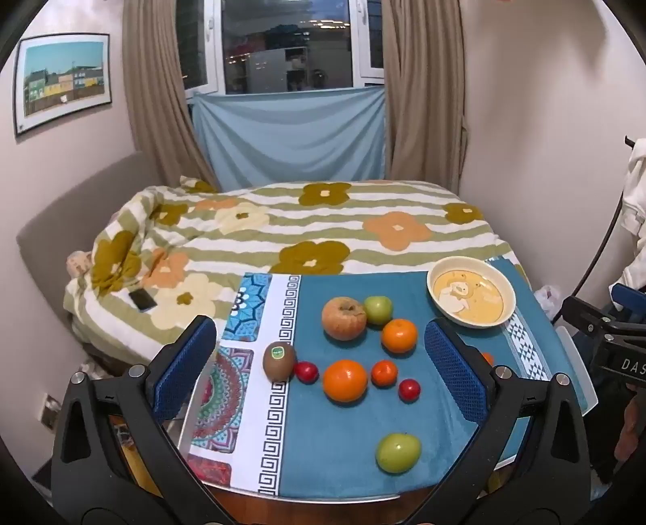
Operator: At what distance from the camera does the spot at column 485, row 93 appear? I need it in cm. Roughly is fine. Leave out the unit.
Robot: 95
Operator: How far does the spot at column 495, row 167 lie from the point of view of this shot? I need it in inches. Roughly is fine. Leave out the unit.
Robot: 41
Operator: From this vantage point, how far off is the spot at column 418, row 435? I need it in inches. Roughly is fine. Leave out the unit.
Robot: 10
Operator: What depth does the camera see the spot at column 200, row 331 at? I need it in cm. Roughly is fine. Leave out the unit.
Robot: 9
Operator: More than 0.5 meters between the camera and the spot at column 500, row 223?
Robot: Yes.
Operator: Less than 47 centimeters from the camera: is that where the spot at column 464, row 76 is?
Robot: No.
